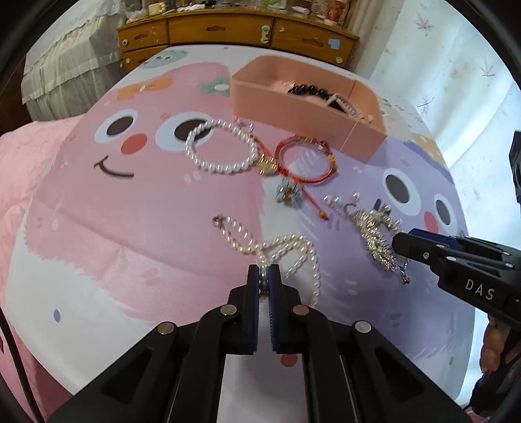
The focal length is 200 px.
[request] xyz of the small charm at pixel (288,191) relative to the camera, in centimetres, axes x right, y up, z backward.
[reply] 2.3, 2.3, -15.9
